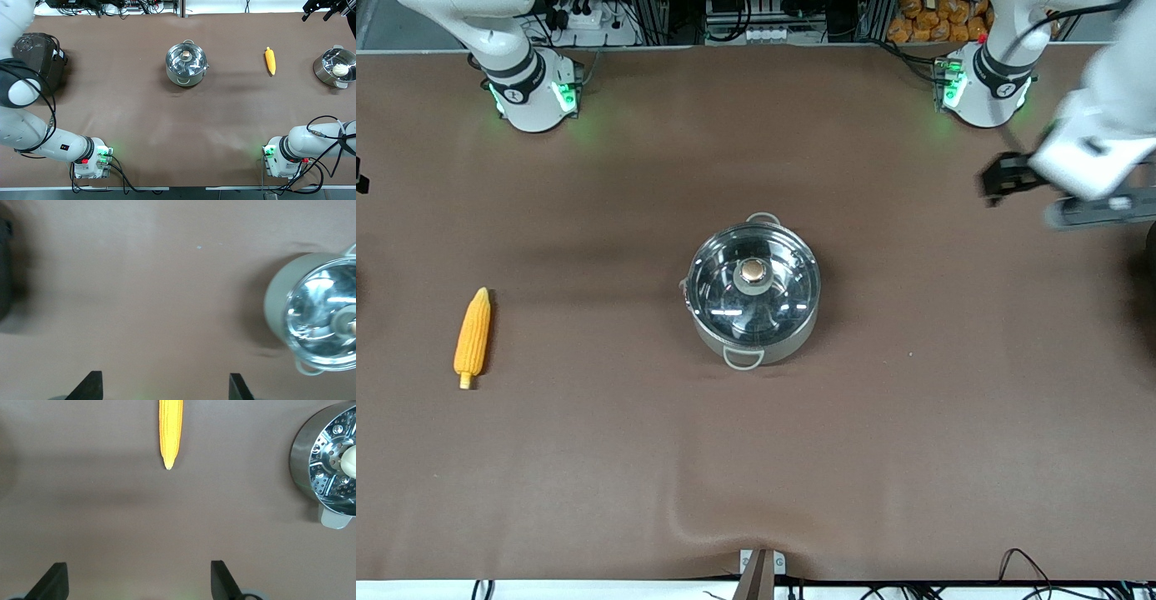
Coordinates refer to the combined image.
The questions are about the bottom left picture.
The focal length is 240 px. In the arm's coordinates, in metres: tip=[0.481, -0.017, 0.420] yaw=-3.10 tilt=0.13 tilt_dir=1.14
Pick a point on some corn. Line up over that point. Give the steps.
Corn: pixel (170, 419)
Going straight down, the gripper lands at: (161, 459)
Error right in the image ≈ 0.022 m
Error up in the image ≈ 0.092 m
Image right, in the arm's axes = (cos(yaw), sin(yaw)) = (cos(-3.10), sin(-3.10)) = (-0.999, -0.042)
Image up, in the arm's axes = (-sin(yaw), cos(yaw)) = (0.042, -0.999)
Move = error right × image right + error up × image up = 0.022 × (-0.999, -0.042) + 0.092 × (0.042, -0.999) = (-0.018, -0.093) m
Goal = tip + move = (0.481, -0.017) + (-0.018, -0.093) = (0.463, -0.110) m
Length of the move = √((-0.018)² + (-0.093)²) = 0.095 m
Lined up before moving (within 0.02 m)? 0.095 ≥ 0.02, so no
